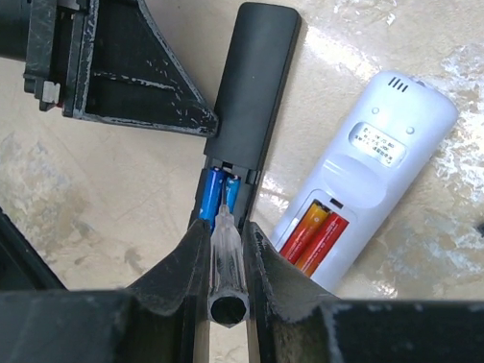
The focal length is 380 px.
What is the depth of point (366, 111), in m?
0.183
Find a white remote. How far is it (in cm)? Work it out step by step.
Pixel: (377, 168)
Endpoints: (326, 150), (398, 202)
Apparent span = sqrt((398 - 326)**2 + (202 - 150)**2) = 89 px
Physical span ~ 4.3 cm
Distance = focal length * physical span / apparent span = 380 * 4.3 / 89 = 18.4 cm
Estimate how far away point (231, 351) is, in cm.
24.6
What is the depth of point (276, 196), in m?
0.229
